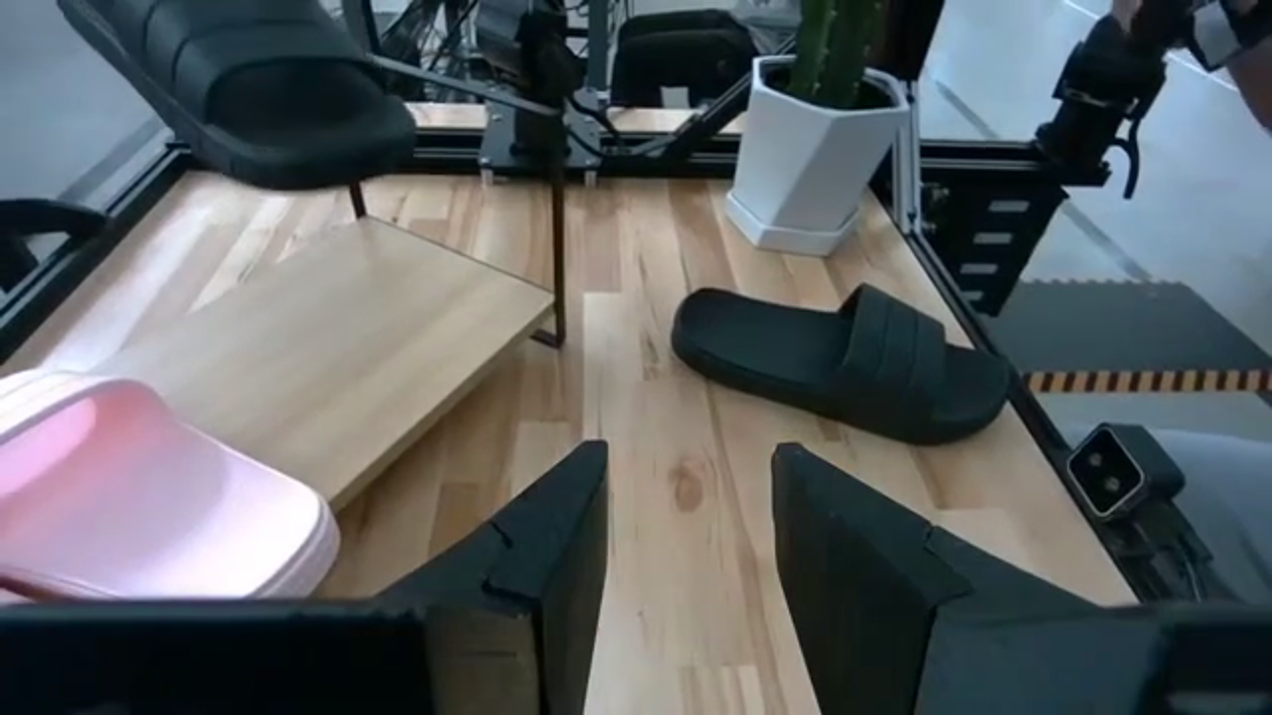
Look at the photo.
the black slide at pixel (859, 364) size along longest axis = 23.8 cm
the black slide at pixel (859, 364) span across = 10.0 cm
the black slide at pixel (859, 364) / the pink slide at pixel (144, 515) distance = 40.5 cm
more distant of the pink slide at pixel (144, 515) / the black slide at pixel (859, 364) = The black slide
